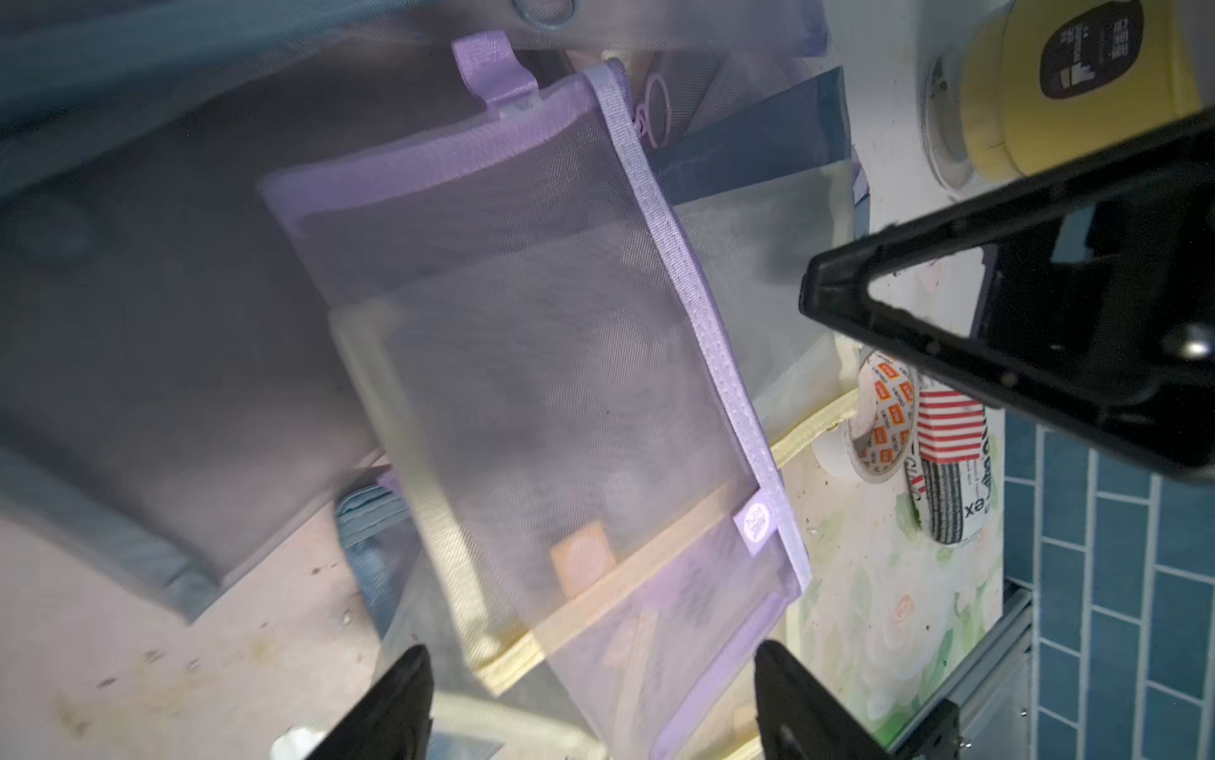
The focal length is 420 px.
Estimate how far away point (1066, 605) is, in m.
0.51
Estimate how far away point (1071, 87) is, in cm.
25.5
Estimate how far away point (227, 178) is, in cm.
12.8
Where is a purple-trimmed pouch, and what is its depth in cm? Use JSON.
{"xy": [491, 244], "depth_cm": 12.6}
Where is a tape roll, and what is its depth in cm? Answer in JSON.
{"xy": [879, 444], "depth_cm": 30.6}
